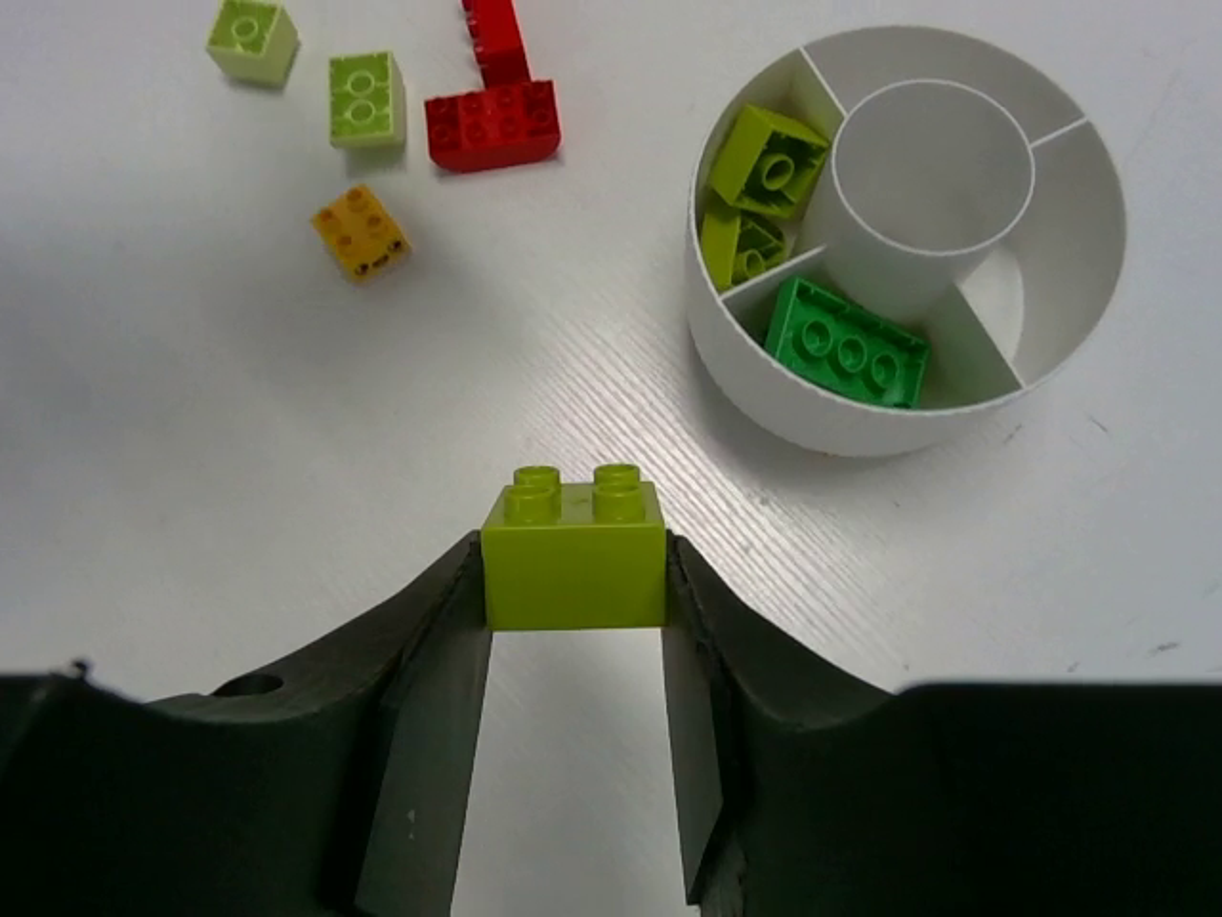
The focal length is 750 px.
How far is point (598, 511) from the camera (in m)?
0.133
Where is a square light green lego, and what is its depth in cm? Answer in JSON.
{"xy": [367, 81], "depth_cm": 36.4}
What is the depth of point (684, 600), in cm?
10.9
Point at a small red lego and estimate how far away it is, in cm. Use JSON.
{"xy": [506, 125], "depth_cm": 35.4}
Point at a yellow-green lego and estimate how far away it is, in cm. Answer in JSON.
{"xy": [575, 553], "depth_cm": 12.8}
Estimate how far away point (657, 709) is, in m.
0.315
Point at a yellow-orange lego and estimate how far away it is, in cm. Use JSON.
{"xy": [358, 230], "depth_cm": 34.8}
